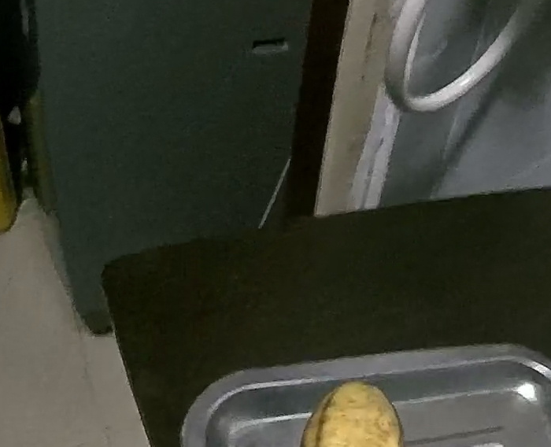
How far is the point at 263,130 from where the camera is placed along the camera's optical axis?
1.132 meters

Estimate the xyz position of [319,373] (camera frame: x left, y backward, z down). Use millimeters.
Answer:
(-21, -273, 72)

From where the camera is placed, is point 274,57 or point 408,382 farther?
point 274,57

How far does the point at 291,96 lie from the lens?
1112 millimetres

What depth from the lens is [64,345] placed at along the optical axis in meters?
1.216

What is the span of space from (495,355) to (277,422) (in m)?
0.121

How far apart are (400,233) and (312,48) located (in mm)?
437

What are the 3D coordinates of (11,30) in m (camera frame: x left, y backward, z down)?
(0.637, -1.256, -0.491)

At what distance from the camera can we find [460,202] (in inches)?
16.92

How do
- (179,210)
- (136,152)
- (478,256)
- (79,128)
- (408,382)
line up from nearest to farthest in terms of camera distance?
(408,382)
(478,256)
(79,128)
(136,152)
(179,210)

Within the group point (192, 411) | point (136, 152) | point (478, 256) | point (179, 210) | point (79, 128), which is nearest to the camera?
point (192, 411)

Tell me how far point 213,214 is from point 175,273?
0.866 meters

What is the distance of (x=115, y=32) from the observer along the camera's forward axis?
34.58 inches

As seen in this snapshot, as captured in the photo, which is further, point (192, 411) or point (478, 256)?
point (478, 256)

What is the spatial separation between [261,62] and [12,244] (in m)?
0.868

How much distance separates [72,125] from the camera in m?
0.937

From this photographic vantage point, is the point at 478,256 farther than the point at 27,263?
No

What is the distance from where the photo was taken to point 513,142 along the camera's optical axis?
642 millimetres

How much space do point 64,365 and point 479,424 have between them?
42.50 inches

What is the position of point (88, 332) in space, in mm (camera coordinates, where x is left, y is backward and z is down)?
(422, -1246, 226)

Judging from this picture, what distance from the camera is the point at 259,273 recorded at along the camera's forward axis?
1.134 ft

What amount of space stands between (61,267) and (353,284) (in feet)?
3.415

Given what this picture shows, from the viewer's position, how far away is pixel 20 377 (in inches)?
44.78
